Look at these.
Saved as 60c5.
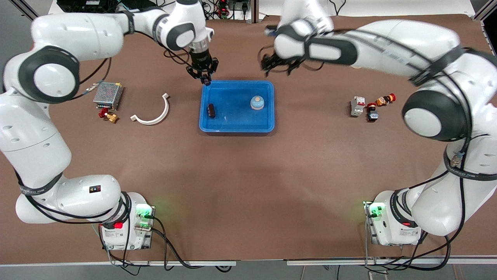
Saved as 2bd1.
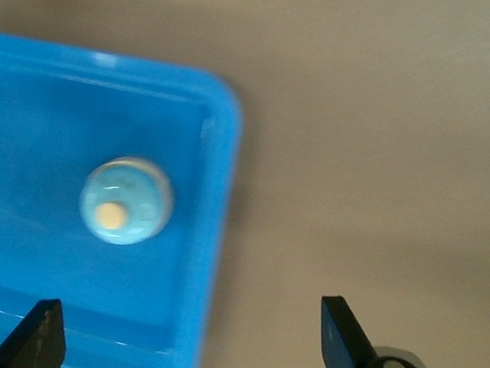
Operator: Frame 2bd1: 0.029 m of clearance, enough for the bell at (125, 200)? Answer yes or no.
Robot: No.
